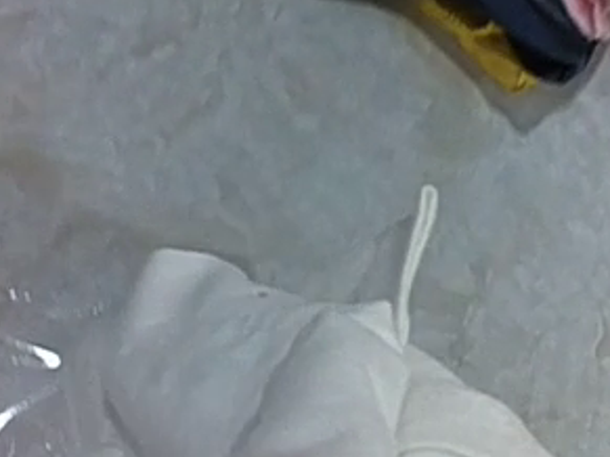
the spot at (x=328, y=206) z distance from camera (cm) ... 39.7
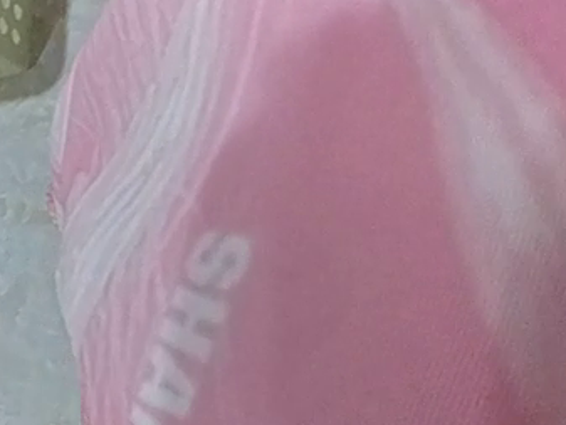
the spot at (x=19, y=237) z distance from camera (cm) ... 28.8
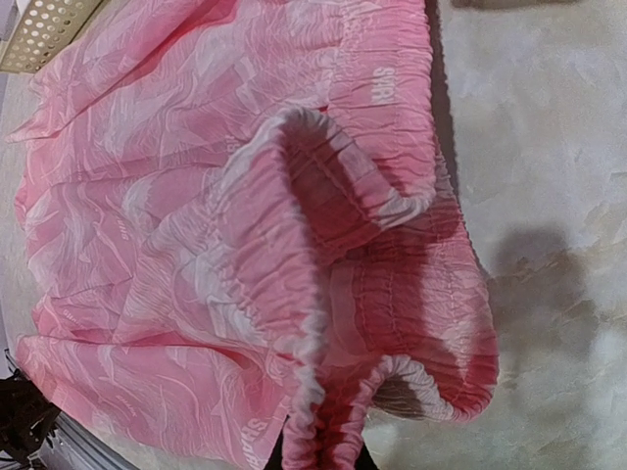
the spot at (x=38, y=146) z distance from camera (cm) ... 29.4
